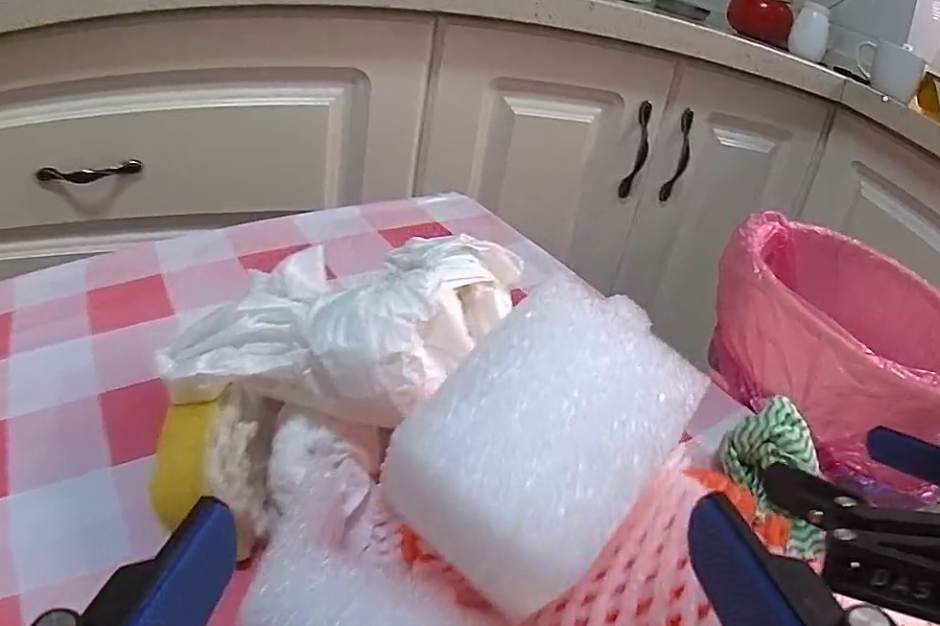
**Question:** Find the true width of the white foam block at (528,457).
**Answer:** about 5.0 centimeters

